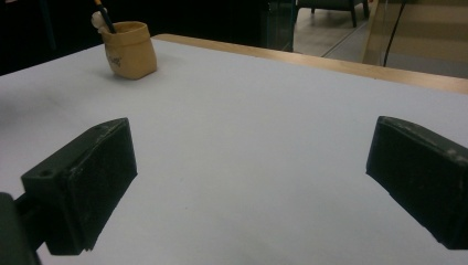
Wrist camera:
- What would you say the width of the tan cup is? In m, please.
- Around 0.073m.
- The length of the tan cup is what? In m, please.
- Around 0.102m.
